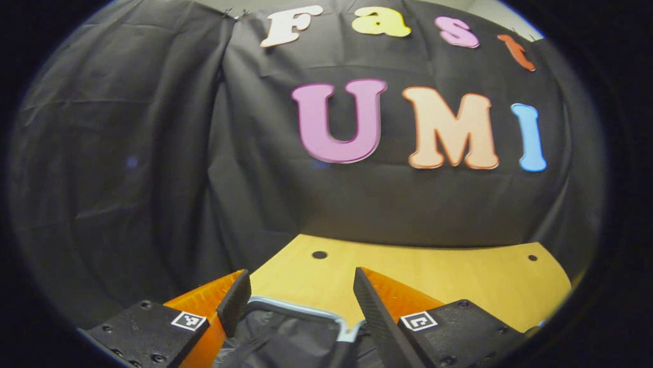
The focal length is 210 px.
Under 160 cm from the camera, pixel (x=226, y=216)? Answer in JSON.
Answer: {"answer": true}
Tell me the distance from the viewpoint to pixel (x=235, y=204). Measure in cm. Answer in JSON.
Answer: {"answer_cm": 77.0}
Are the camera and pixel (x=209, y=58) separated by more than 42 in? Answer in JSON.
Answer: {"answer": false}
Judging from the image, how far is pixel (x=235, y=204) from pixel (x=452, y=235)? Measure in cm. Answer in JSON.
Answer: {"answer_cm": 85.4}
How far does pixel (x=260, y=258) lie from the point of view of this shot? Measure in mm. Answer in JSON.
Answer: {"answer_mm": 827}
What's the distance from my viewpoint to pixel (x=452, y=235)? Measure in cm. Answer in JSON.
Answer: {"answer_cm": 61.1}
